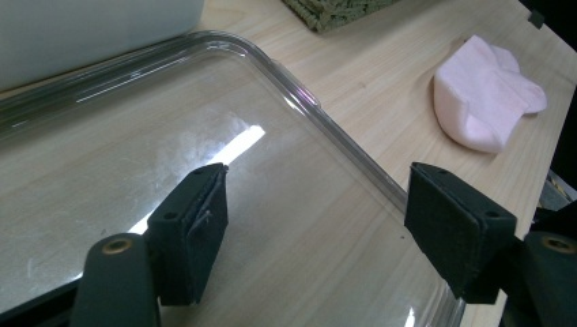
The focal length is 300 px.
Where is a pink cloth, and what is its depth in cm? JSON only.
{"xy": [486, 94], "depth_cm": 25.3}
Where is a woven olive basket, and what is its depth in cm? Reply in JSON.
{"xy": [325, 14], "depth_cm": 19.6}
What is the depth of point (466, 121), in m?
0.201
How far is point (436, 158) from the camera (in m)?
0.198
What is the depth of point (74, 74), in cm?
13.0
